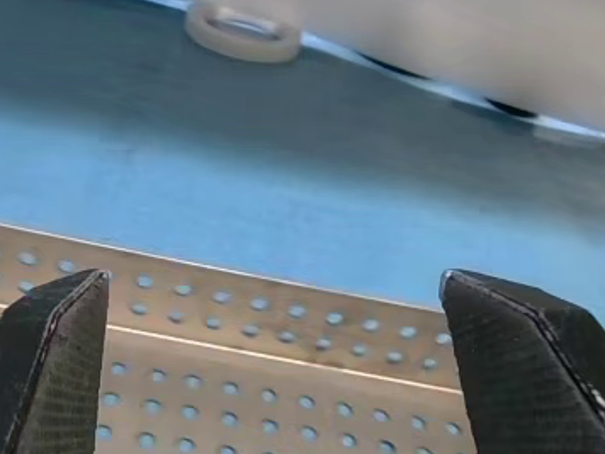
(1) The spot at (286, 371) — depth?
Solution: around 26.0 cm
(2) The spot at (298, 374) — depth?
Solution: around 26.1 cm
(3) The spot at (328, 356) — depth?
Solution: around 26.8 cm
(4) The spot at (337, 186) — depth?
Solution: around 38.4 cm
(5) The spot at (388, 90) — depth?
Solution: around 52.2 cm
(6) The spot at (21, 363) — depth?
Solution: around 6.8 cm
